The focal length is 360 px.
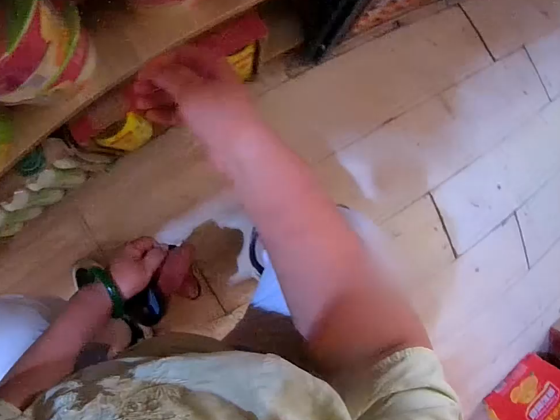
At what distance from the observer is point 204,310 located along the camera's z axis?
0.78m

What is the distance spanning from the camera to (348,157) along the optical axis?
2.657ft

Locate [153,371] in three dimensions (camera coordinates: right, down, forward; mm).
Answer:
(-102, 136, 259)

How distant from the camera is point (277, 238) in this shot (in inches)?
10.64

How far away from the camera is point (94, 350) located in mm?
335

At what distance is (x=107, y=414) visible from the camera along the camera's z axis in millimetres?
198

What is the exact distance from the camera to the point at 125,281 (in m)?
0.41

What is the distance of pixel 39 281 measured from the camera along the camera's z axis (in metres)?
0.74

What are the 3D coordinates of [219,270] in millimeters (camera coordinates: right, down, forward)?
(-135, 137, 780)

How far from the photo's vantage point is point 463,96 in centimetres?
83.3

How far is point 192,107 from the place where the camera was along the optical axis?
0.818 ft

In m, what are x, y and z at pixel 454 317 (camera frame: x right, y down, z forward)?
(0.508, 0.290, 0.887)
